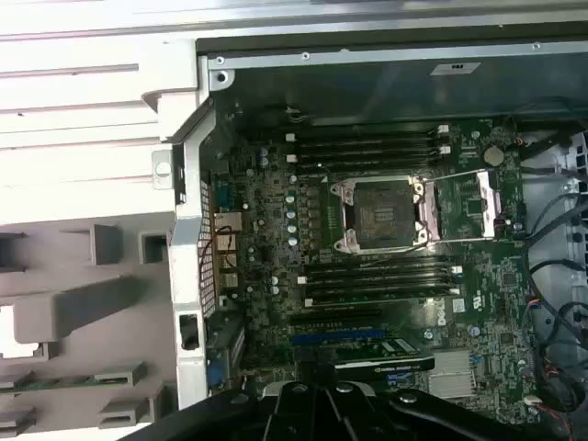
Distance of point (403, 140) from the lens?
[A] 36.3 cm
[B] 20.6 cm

[A] 36.3 cm

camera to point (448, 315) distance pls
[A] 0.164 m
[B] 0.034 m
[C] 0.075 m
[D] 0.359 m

[D] 0.359 m

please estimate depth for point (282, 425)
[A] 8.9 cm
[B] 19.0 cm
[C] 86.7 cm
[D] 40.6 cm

[A] 8.9 cm

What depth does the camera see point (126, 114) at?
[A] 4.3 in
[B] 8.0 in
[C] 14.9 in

[C] 14.9 in

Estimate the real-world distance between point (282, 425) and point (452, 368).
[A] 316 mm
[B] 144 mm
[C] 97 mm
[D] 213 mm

[A] 316 mm

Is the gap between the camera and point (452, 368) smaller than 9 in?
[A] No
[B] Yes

[A] No

